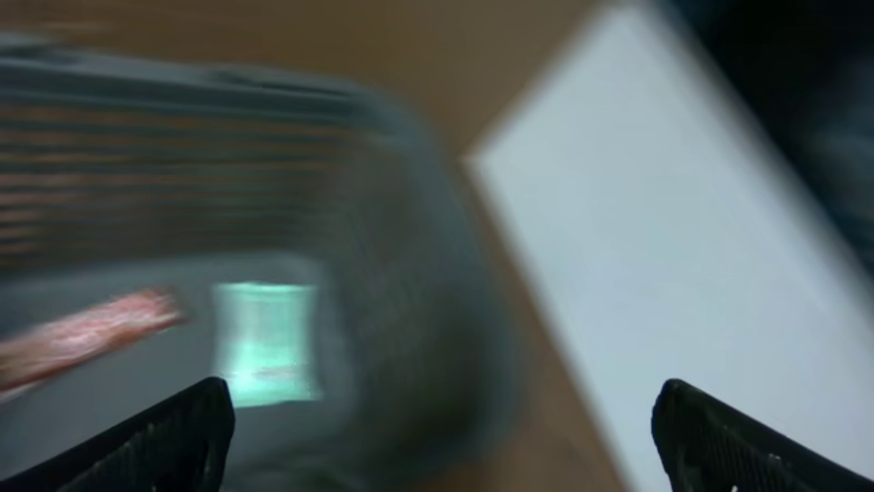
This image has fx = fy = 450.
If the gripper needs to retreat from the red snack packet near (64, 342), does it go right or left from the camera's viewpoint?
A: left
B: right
B
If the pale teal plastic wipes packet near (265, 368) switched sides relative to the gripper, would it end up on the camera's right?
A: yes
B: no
A
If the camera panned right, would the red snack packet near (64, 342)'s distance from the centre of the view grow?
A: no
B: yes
B
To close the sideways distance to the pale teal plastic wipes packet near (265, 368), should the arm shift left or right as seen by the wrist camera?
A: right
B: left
B
